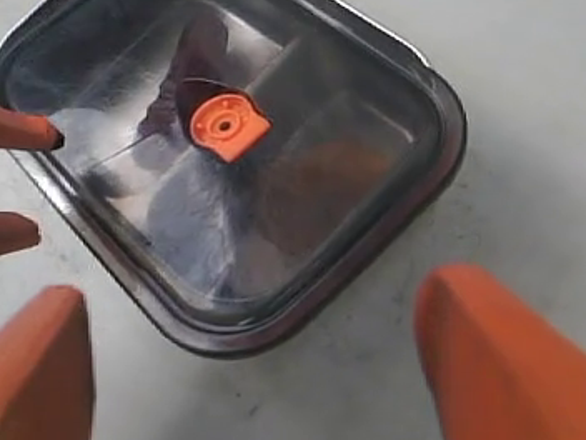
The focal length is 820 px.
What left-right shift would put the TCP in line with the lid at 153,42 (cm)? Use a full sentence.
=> Lining my fingers up with the lid at 153,42 takes a sideways move of 6.1 centimeters to the left.
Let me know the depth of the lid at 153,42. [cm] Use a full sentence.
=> The distance from the camera to the lid at 153,42 is 50.0 centimeters.
